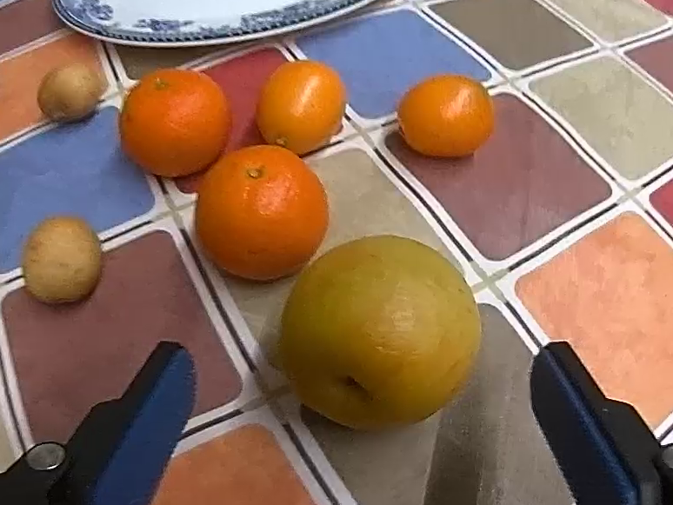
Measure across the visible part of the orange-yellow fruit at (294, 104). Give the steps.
Actual span ≈ 3.0 cm
Edges: (260, 96), (342, 117)
Span in the image = √((342 - 260)² + (117 - 96)²) = 85 px
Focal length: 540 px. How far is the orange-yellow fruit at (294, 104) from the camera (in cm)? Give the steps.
Depth = focal length · actual span / span in the image = 540 · 3.0 / 85 = 19.1 cm
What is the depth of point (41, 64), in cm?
23.2
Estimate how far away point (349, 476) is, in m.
0.13
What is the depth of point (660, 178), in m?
0.20
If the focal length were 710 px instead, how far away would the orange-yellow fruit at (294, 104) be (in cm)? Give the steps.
Depth = focal length · actual span / span in the image = 710 · 3.0 / 85 = 25.1 cm
